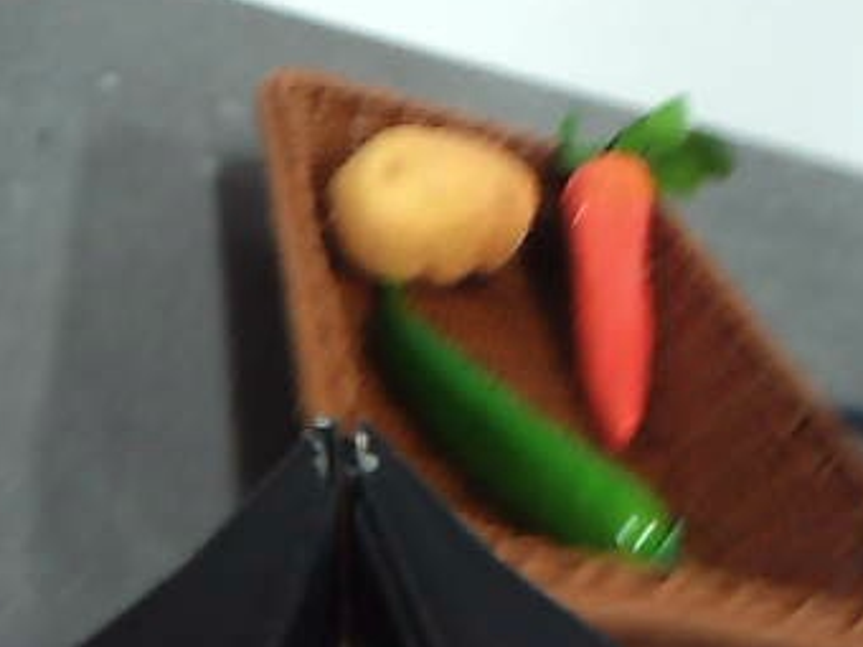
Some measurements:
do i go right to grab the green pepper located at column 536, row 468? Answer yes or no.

yes

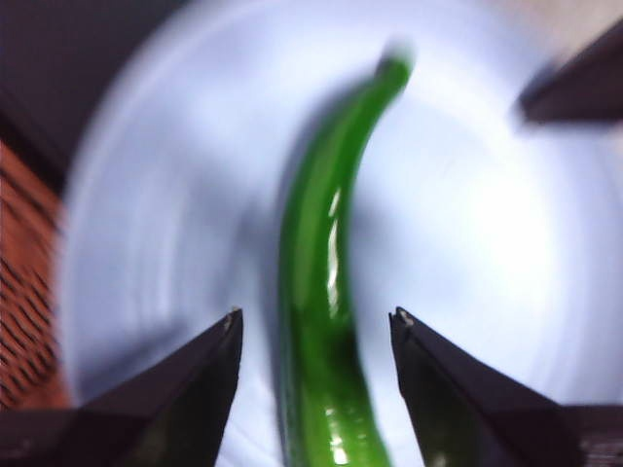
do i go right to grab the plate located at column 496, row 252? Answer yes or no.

yes

